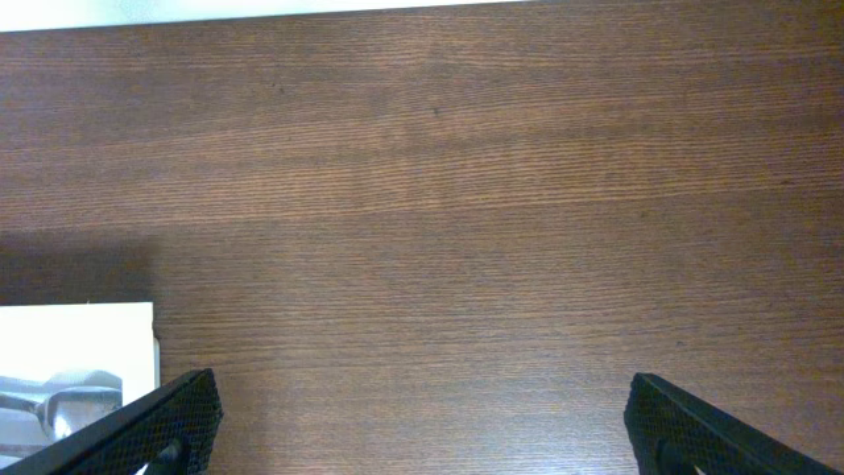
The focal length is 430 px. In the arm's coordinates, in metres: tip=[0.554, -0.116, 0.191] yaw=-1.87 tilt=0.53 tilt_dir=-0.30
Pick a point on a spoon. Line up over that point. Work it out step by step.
Spoon: pixel (74, 407)
Where the gripper would land: (420, 315)
Offset right in the image ≈ -0.229 m
Offset up in the image ≈ -0.061 m
Image right, in the arm's axes = (cos(yaw), sin(yaw)) = (cos(-1.87), sin(-1.87)) = (-0.295, -0.956)
Image up, in the arm's axes = (-sin(yaw), cos(yaw)) = (0.956, -0.295)
Move = offset right × image right + offset up × image up = -0.229 × (-0.295, -0.956) + (-0.061) × (0.956, -0.295) = (0.009, 0.237) m
Goal = tip + move = (0.554, -0.116) + (0.009, 0.237) = (0.563, 0.121) m
Length of the move = √(0.009² + 0.237²) = 0.237 m
Lined up before the move (within 0.02 m)? 0.237 ≥ 0.02, so no
